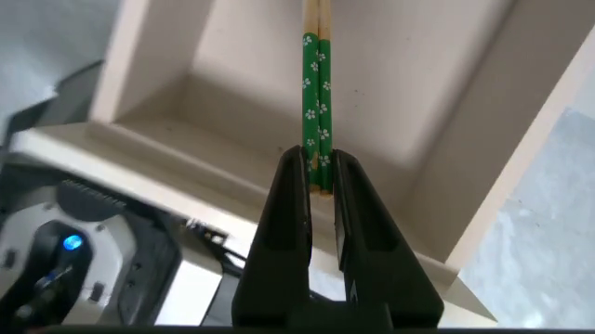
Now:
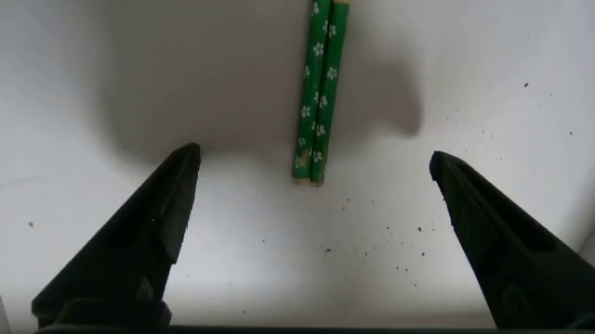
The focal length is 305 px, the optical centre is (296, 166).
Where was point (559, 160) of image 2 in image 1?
[426, 80]
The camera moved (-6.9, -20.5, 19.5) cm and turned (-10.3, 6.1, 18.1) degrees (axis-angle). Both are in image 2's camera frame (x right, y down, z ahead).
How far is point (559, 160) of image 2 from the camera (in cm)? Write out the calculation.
Same point in image 1: (426, 80)
Lens distortion: small
Without the rotation = (426, 80) rotated by (10.3, -6.1, -18.1) degrees = (355, -12)
Parallax in x = 355 − 559 = -204 px
Pixels from centre = 355 − 296 = 59 px
Depth = (focal length × move right − pixels from centre × move ahead) / parallax = (305 × (-6.9) − 59 × 19.5) / (-204) = (-2104.5 − 1150.5) / (-204) = -3255 / (-204) = 16.0 cm
